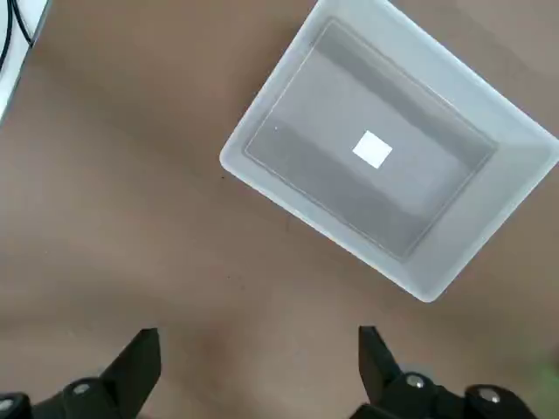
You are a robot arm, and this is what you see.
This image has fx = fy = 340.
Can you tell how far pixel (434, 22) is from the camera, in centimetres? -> 43.3
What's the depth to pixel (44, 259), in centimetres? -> 52.0
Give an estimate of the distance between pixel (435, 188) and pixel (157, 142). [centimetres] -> 40.2
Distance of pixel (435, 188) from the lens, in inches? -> 19.1
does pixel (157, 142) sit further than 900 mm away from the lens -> No
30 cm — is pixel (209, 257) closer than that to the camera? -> No
